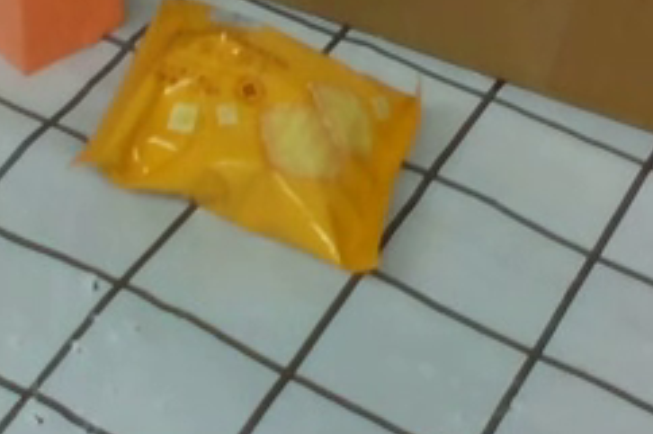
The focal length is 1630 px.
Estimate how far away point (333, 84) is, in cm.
41.0
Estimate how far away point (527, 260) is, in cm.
41.4
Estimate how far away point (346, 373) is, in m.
0.39
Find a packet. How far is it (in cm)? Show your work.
Pixel: (241, 119)
Edge pixels: (226, 215), (292, 39)
Apparent size = sqrt((292 - 226)^2 + (215 - 39)^2) = 188 px
True size: about 4.8 cm
Depth = focal length * true size / apparent size = 1630 * 4.8 / 188 = 41.6 cm
